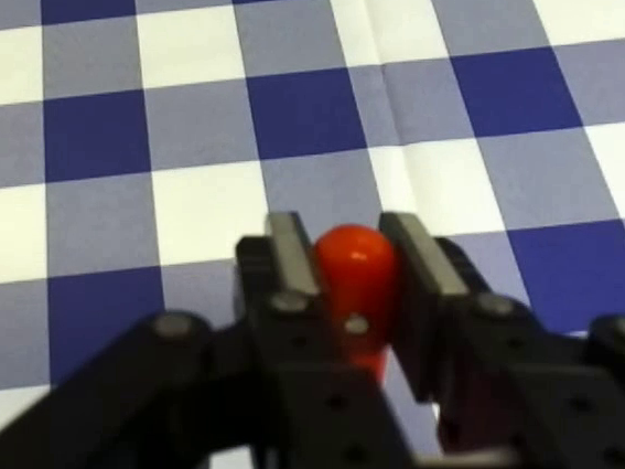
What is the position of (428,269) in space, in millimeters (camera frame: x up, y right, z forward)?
(-6, 20, 149)

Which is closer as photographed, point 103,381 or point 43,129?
point 103,381

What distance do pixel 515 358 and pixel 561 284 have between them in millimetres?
211

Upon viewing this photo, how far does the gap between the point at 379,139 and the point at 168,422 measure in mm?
250

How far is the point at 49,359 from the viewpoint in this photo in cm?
29.1

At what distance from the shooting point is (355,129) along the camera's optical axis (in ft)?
1.133

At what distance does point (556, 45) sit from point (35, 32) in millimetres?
235

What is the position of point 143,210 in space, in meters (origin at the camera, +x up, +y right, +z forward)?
(0.010, -0.068, 0.321)

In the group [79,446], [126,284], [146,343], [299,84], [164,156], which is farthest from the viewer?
[299,84]

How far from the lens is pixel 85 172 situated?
32.6 centimetres

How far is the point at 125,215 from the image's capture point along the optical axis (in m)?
0.318

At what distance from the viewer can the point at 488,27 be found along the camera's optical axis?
1.233 feet

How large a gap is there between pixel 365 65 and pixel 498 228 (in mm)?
92

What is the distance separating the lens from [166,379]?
0.351 feet

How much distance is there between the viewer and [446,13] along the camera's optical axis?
0.378m

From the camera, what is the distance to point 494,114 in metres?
0.354

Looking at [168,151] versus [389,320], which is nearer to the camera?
[389,320]

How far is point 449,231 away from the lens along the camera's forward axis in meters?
0.327

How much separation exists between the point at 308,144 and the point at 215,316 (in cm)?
8.5

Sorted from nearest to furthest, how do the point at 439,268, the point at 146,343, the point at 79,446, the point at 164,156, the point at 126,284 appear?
the point at 79,446, the point at 146,343, the point at 439,268, the point at 126,284, the point at 164,156

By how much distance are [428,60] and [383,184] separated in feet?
0.224

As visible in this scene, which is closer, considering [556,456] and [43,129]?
[556,456]

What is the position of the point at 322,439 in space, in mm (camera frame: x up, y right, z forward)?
(-23, 1, 94)
